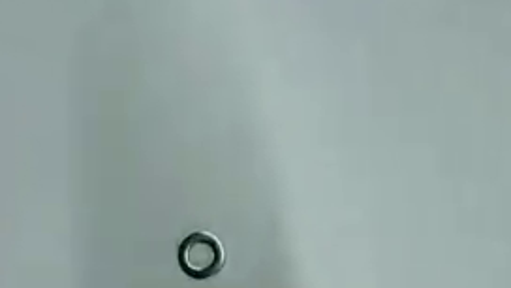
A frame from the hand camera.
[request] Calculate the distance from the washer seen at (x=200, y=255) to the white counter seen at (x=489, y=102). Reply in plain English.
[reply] It's about 17.0 cm.
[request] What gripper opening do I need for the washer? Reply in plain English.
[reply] About 2.0 cm, judging by the image.
